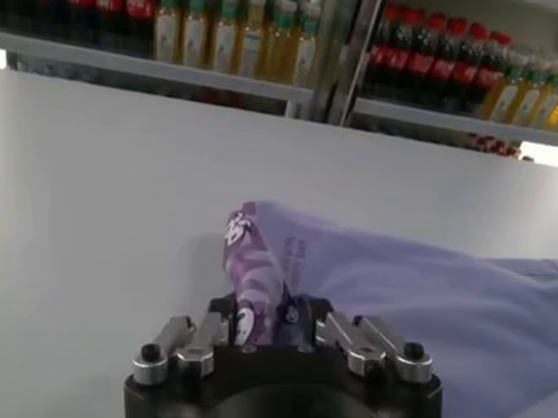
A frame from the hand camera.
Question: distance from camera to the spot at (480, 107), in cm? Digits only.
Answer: 124.3

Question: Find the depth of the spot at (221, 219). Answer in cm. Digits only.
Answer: 31.8

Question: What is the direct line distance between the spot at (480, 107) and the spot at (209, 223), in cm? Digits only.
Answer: 118.7

